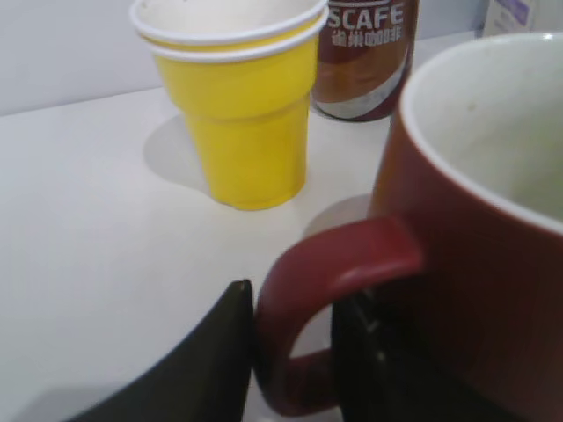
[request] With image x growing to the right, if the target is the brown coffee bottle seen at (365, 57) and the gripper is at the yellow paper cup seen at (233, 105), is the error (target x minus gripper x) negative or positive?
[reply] positive
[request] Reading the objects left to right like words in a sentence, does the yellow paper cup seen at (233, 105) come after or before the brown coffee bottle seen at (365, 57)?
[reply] before
